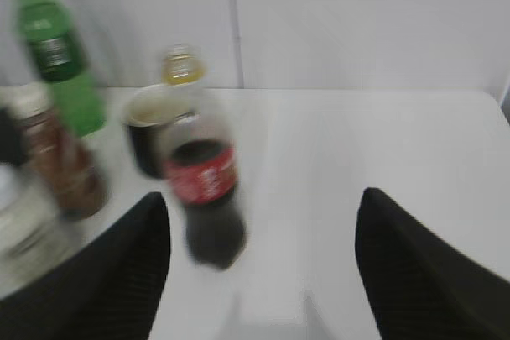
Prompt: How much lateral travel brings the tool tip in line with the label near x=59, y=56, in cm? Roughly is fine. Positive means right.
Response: -22

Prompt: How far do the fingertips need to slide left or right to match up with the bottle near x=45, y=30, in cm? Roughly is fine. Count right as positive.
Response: -23

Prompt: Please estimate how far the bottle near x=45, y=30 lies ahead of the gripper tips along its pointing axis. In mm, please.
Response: 360

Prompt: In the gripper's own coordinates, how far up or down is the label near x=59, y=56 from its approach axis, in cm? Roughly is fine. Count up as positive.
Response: -4

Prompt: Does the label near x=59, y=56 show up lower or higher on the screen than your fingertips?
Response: higher

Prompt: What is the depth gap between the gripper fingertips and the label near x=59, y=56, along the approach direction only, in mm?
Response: 367

